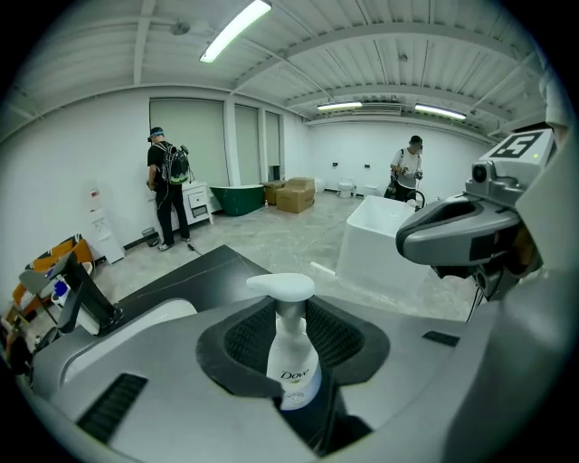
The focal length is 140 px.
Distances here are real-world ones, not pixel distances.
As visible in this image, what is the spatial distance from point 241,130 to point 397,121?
4.822 m

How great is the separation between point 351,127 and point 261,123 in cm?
313.6

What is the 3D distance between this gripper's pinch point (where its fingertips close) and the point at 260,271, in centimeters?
26.3

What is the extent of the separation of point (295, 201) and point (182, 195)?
2.191 meters

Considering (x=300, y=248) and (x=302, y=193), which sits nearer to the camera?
(x=300, y=248)

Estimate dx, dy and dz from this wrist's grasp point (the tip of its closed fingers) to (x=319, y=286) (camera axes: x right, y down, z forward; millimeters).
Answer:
(294, 492, 1164)

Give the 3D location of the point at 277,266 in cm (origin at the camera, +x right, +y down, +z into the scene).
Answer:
(-13.6, 40.9, 154.4)

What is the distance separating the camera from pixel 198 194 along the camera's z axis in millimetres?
2155

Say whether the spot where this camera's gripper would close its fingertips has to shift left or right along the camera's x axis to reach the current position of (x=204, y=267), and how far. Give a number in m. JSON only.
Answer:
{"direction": "left", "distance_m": 0.263}

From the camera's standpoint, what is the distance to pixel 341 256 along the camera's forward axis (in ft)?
4.177

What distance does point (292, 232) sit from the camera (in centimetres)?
227.0

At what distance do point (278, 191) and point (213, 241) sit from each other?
188.2 cm

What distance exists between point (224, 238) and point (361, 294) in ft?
6.724

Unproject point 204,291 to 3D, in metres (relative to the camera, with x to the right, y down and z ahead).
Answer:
(-0.211, 0.151, 0.292)

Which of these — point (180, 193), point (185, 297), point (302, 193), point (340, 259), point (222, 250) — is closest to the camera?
point (185, 297)

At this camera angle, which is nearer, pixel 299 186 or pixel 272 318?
pixel 272 318

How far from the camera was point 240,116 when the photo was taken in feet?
9.405

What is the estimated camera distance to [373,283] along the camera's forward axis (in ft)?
3.733

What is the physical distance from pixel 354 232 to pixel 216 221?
8.837 ft

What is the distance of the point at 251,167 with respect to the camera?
12.128 feet

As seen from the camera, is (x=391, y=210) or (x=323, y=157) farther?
(x=323, y=157)

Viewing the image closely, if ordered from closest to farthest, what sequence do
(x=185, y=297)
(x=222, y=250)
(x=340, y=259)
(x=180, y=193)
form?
(x=185, y=297), (x=222, y=250), (x=340, y=259), (x=180, y=193)

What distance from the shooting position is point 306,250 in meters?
1.818

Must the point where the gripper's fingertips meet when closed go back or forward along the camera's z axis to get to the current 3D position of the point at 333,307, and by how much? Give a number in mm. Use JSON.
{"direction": "back", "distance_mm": 37}

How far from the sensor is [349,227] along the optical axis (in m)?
1.115

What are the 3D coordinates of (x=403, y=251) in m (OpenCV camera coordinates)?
(0.095, 0.017, 0.094)

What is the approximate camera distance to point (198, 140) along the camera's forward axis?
2.356 metres
